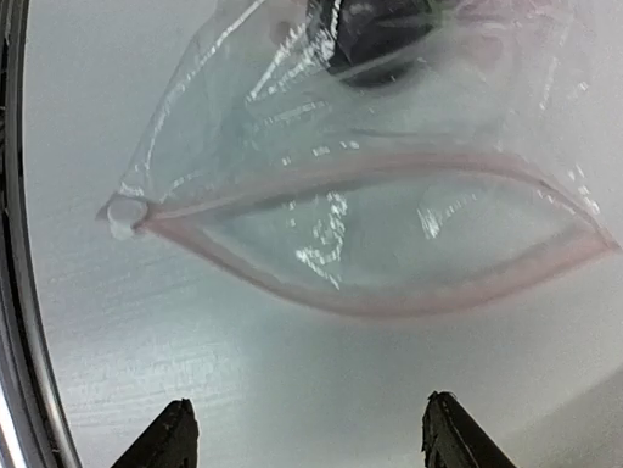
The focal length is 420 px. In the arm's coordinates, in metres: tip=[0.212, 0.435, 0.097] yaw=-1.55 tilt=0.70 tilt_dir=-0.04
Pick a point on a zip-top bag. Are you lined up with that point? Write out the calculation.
Zip-top bag: pixel (284, 111)
Going straight down, the gripper lands at: (297, 367)
Error right in the image ≈ -0.007 m
Error up in the image ≈ 0.132 m
Image right, in the arm's axes = (cos(yaw), sin(yaw)) = (cos(-1.55), sin(-1.55)) = (0.021, -1.000)
Image up, in the arm's axes = (-sin(yaw), cos(yaw)) = (1.000, 0.021)
Move = error right × image right + error up × image up = -0.007 × (0.021, -1.000) + 0.132 × (1.000, 0.021) = (0.132, 0.010) m
Goal = tip + move = (0.212, 0.435) + (0.132, 0.010) = (0.344, 0.445) m
Distance to move = √(0.132² + 0.010²) = 0.132 m
Lined up (within 0.02 m)? 0.132 ≥ 0.02, so no
